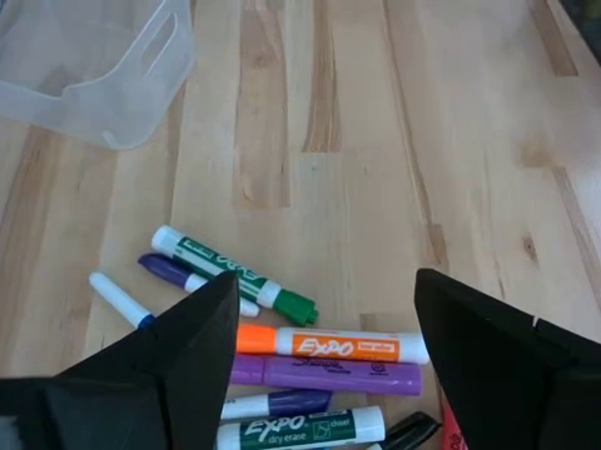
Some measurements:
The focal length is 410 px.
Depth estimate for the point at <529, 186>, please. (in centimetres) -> Close to 31.3 cm.
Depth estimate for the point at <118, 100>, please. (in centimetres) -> Close to 27.5 cm.
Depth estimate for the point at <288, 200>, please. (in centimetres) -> Close to 30.3 cm.
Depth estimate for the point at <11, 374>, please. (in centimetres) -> Close to 24.8 cm.
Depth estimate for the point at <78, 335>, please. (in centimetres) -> Close to 25.8 cm.
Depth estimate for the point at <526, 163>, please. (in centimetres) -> Close to 32.2 cm.
